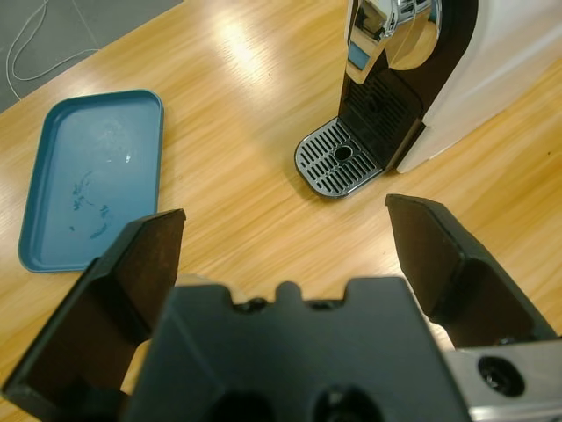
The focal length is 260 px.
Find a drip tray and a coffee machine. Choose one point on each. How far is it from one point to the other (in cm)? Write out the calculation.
Drip tray: at (332, 162), depth ≈ 29.0 cm
Coffee machine: at (435, 66), depth ≈ 16.1 cm
Gap across the image ≈ 5.0 cm
Depth gap = 29.0 − 16.1 = 12.9 cm
Distance = √(gap across the image² + depth gap²) = √(5.0² + 12.9²) = 13.8 cm
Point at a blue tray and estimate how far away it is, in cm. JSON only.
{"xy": [97, 170], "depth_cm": 33.7}
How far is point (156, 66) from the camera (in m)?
0.372
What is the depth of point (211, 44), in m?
0.375
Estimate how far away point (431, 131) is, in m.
0.219
